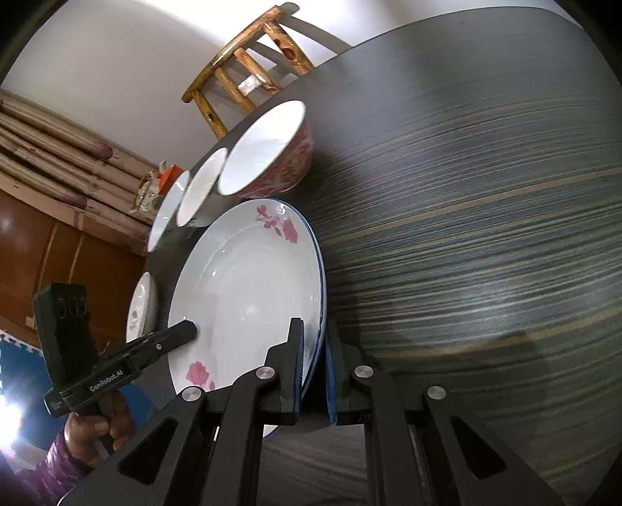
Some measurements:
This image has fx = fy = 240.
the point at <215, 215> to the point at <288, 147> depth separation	9.3 centimetres.
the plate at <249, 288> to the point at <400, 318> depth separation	6.0 centimetres.
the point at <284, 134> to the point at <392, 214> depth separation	8.1 centimetres.
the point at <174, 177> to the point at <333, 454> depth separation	36.0 centimetres.
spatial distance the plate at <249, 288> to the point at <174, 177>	45.0 centimetres.
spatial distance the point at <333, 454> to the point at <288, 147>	20.9 centimetres.
